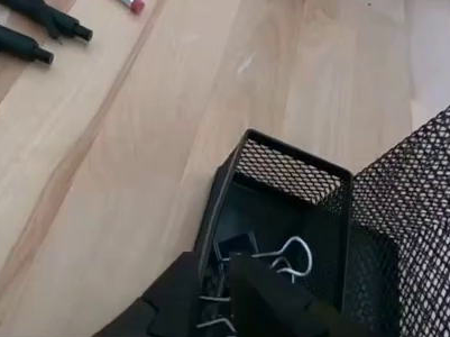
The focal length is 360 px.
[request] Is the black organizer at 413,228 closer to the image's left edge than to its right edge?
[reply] No
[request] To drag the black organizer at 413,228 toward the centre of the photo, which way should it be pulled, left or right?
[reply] Left
